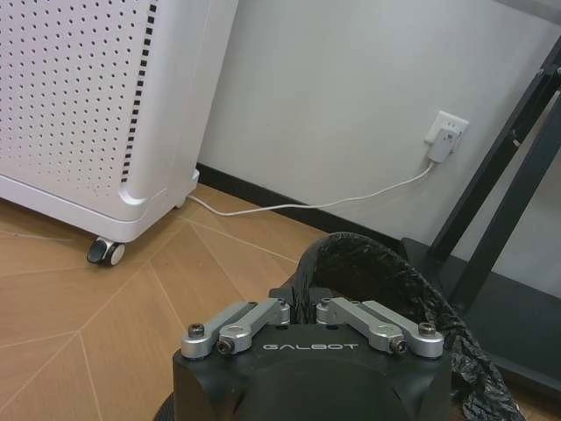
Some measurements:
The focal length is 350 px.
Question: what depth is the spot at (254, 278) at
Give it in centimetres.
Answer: Roughly 73.3 cm.

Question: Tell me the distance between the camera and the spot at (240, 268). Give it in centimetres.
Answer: The spot at (240, 268) sits about 74.7 cm away.

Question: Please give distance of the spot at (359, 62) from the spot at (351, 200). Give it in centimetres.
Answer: I'd say 37.2 cm.

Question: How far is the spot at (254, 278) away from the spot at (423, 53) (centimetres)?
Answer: Just about 67.8 cm.

